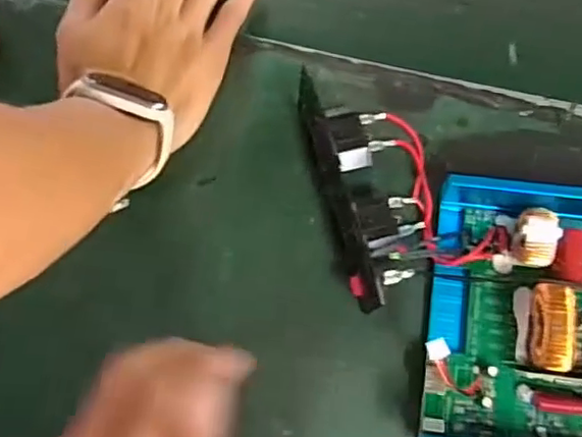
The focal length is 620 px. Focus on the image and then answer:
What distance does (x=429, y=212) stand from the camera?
14.34 inches

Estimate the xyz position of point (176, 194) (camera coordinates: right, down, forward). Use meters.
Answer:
(-0.070, -0.016, 0.396)

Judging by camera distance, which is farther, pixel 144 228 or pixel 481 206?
pixel 144 228

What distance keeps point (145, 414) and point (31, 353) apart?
0.440 ft

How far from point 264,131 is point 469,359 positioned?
18.9 centimetres

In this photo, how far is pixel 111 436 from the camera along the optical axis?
27.8 centimetres

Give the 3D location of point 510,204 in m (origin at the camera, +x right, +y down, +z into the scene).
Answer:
(0.127, -0.009, 0.346)

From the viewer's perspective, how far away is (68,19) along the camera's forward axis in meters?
0.395

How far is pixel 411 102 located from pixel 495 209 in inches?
3.61

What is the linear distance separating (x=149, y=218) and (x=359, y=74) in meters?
0.163

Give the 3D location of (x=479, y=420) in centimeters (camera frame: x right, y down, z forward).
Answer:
(9.9, 10.5, 32.0)

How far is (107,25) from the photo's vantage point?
0.381 m

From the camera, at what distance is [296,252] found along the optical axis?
385mm

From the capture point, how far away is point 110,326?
1.267 feet

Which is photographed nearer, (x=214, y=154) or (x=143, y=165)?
(x=143, y=165)

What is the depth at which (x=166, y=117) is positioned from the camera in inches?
14.28

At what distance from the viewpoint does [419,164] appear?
1.226 feet

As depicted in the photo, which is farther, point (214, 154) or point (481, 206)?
point (214, 154)

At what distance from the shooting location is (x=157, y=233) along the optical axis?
1.282 feet

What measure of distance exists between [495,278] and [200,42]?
0.760ft

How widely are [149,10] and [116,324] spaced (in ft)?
0.628
